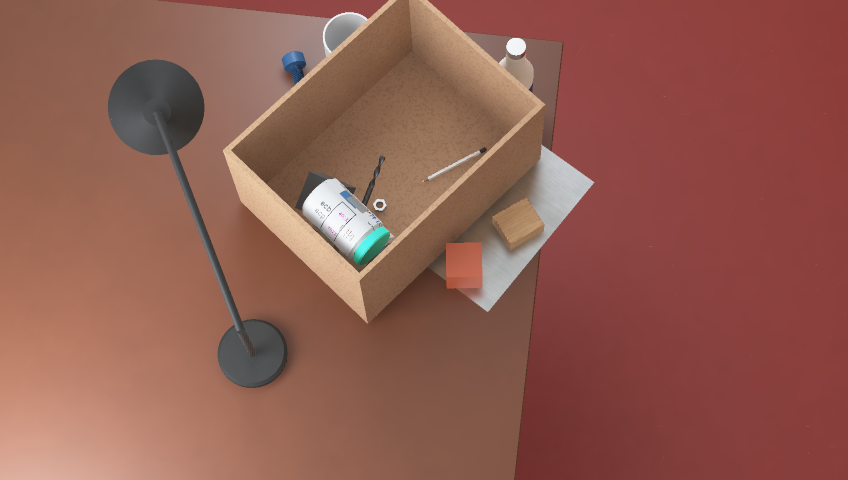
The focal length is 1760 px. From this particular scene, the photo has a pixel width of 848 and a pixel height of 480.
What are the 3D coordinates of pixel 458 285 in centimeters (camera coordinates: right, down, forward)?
(5.5, 7.3, 282.7)

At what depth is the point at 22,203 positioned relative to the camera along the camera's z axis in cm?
291.0

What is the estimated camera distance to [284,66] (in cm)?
295.3

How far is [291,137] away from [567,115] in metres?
0.994

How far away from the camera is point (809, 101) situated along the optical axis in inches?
145.07

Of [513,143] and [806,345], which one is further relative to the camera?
[806,345]

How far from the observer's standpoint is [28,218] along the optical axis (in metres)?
2.901

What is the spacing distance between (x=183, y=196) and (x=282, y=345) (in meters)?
0.315

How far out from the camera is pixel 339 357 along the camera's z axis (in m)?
2.806

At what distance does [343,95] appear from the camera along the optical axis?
9.474ft

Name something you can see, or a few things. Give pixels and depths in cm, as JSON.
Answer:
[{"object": "jar", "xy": [345, 221], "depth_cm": 264.4}, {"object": "pencil", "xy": [455, 164], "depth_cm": 290.2}]

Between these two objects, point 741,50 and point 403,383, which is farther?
point 741,50

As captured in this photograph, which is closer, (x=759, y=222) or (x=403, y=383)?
(x=403, y=383)

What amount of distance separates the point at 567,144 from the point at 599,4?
33.4 centimetres

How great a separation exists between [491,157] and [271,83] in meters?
0.481

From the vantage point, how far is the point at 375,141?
292.7 cm

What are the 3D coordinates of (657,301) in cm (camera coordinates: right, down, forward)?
(47.1, 12.4, 354.7)

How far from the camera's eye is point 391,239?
9.169 ft
